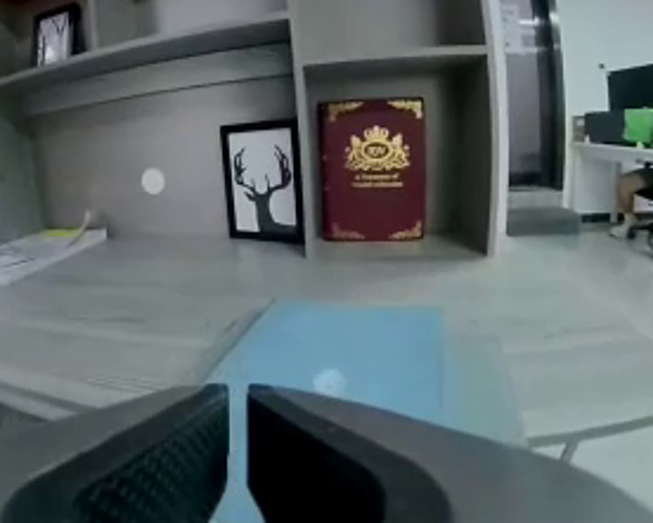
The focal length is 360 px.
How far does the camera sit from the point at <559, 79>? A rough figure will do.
290 cm

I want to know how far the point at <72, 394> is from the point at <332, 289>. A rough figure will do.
28 cm

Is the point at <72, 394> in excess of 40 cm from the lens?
no

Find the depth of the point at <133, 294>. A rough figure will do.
39 cm

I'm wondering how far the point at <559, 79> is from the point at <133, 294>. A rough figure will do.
385 cm

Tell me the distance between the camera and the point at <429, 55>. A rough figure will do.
42 cm

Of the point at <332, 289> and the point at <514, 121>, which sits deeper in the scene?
the point at <514, 121>

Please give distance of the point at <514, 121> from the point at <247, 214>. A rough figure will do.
330 cm

